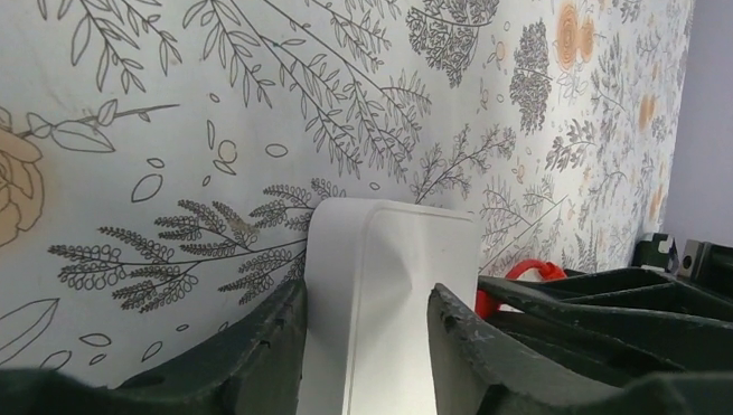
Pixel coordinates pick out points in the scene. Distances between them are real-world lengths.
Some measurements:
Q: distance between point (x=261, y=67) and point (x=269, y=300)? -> 2.5 in
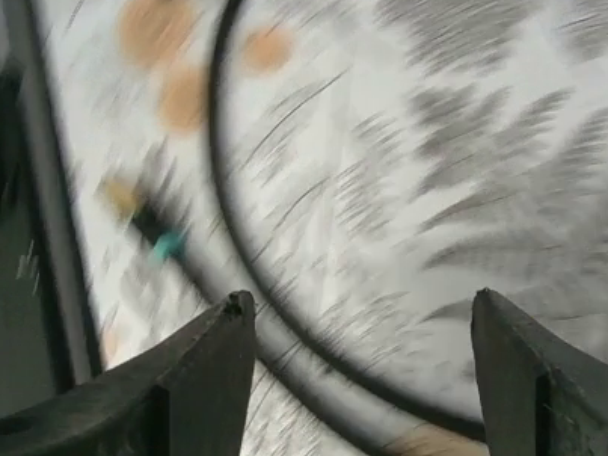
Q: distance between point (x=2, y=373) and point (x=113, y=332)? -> 2.2 in
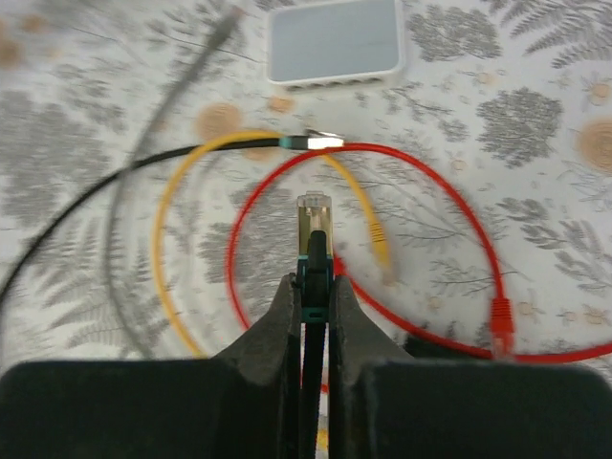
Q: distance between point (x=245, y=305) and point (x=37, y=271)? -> 7.1 in
